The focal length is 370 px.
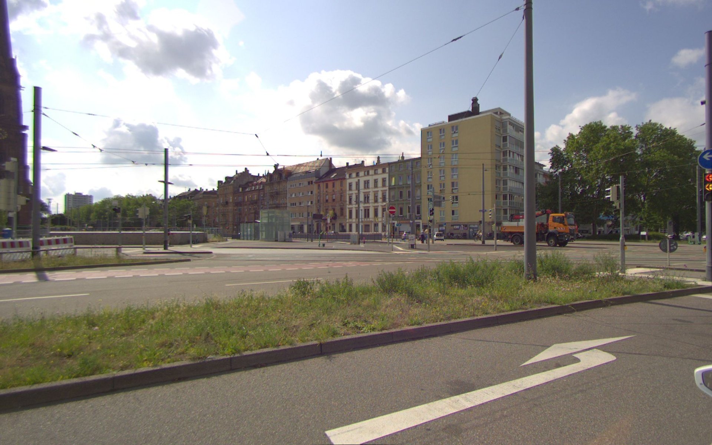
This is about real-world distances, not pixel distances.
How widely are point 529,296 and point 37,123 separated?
19.6 meters

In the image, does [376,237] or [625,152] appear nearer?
[376,237]

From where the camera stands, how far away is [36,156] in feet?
50.3

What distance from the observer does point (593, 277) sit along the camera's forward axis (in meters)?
9.61

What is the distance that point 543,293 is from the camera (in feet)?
23.0

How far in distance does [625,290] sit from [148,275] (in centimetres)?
1248

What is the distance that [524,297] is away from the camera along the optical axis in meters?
6.95

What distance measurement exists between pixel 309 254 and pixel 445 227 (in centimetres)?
5693

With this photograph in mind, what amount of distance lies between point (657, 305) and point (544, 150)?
233ft

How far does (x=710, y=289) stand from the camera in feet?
29.3

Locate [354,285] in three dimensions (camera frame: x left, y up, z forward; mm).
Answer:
(100, -1315, 8328)

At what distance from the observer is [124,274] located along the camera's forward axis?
1125cm

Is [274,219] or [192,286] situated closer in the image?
[192,286]

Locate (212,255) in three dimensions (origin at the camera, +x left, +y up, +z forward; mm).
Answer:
(8097, -1614, 20186)

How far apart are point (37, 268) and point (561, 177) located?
237 feet

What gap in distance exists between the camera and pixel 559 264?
11.0 m

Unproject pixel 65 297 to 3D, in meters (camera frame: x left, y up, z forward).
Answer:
(6.16, -1.46, 7.65)

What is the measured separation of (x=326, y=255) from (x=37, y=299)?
13676 millimetres

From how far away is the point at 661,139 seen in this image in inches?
2420

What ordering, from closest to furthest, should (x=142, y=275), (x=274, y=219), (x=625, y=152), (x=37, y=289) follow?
1. (x=37, y=289)
2. (x=142, y=275)
3. (x=274, y=219)
4. (x=625, y=152)

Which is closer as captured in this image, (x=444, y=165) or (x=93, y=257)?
(x=93, y=257)

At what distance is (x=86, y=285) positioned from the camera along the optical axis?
893 centimetres

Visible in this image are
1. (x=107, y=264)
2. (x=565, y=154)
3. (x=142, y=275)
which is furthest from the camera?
(x=565, y=154)
